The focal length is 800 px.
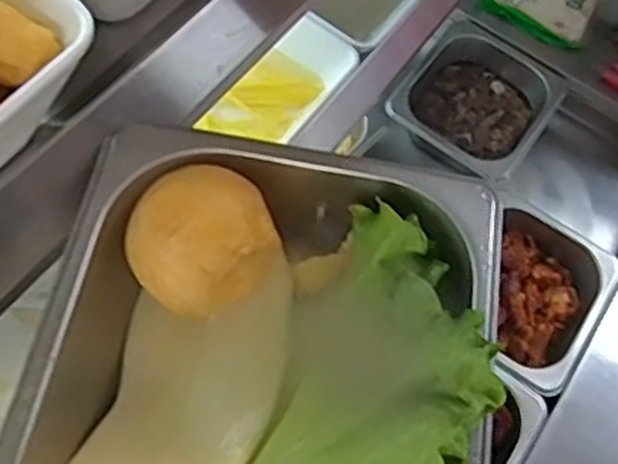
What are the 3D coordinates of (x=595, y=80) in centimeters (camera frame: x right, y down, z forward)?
(34.5, -18.1, 91.8)

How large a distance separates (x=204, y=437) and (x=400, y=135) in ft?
2.099

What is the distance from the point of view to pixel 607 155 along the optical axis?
98.9 centimetres

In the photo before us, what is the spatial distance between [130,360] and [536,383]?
1.661 feet

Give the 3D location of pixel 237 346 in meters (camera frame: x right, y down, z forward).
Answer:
(-0.029, 0.047, 0.356)

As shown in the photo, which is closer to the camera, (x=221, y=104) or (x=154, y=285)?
(x=154, y=285)

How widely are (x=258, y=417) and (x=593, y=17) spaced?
30.46 inches

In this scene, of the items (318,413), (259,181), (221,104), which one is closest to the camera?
(318,413)

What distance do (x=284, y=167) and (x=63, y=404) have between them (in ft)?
0.443

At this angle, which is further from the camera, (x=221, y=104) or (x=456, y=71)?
(x=456, y=71)

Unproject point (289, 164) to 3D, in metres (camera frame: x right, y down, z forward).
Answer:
(-0.008, -0.030, 0.356)

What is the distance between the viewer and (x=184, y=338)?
0.364 m

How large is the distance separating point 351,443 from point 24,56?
0.603ft

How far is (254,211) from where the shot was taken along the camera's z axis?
33.9 centimetres

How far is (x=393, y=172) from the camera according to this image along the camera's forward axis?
1.165ft

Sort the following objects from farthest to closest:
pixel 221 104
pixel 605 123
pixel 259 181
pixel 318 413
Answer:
pixel 605 123, pixel 221 104, pixel 259 181, pixel 318 413

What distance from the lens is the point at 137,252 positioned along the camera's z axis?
13.06 inches

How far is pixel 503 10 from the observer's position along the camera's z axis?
950 mm

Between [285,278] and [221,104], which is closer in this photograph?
[285,278]

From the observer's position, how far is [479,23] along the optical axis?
3.143 feet

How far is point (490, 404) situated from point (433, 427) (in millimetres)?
22

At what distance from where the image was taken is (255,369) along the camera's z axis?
34.8 cm

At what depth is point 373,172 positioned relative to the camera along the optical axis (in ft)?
1.166
